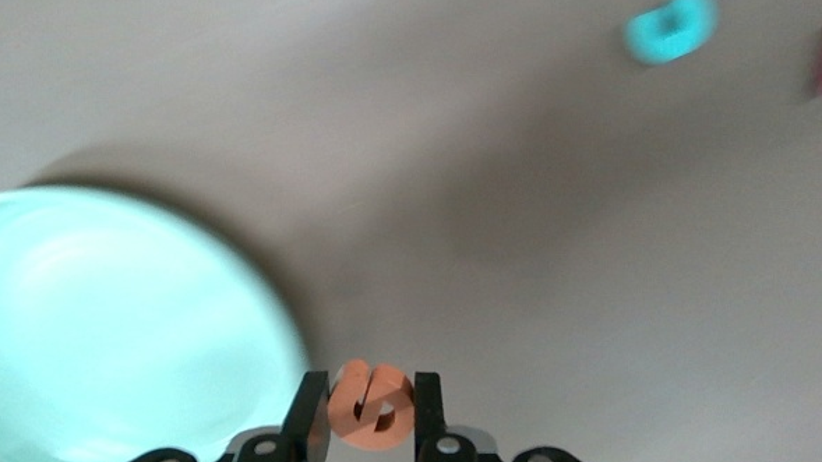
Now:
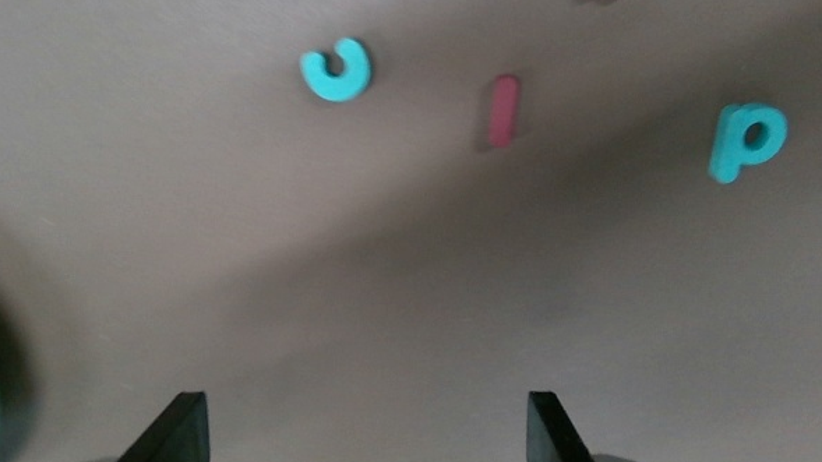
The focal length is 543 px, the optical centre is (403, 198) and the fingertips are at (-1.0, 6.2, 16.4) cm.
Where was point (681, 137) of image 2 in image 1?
out of view
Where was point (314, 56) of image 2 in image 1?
[654, 12]
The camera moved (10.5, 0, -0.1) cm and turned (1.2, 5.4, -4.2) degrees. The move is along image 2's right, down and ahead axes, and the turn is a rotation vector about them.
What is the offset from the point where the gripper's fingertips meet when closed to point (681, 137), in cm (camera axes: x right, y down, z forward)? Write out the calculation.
Same point in image 1: out of view, so can't triangulate
Estimated depth ≈ 22.4 cm
Right of the camera ≈ 11.6 cm
Down from the camera ≈ -2.6 cm
Offset = (right, down, depth) - fingertips = (11.6, -2.6, 22.4) - (-1.0, 6.2, 16.4) = (12.6, -8.8, 6.0) cm
Would closing now pinch that exact spot? no
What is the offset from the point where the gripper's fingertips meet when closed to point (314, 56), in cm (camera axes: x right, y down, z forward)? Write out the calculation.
Same point in image 1: (654, 12)
Lens distortion: small
With the camera's turn undone = (654, 12) rotated by (-1.2, -5.4, 4.2) degrees = (605, 48)
Parallax in x = 605 - 314 = 291 px
Pixels from centre = 605 - 403 = 202 px
Depth = (focal length × move right - pixels from centre × move ahead) / parallax = (543 × 10.5 - 202 × (-0.1)) / 291 = (5701.5 - (-20.2)) / 291 = 5721.7 / 291 = 19.7 cm
Right of the camera = (x - centre x) × depth / focal length = (314 - 403) × 19.7 / 543 = -3.2 cm
Down from the camera = (y - centre y) × depth / focal length = (56 - 198) × 19.7 / 543 = -5.2 cm
Offset = (right, down, depth) - fingertips = (-3.2, -5.2, 19.7) - (-1.0, 6.2, 16.4) = (-2.2, -11.4, 3.3) cm
Would closing now pinch that exact spot? no
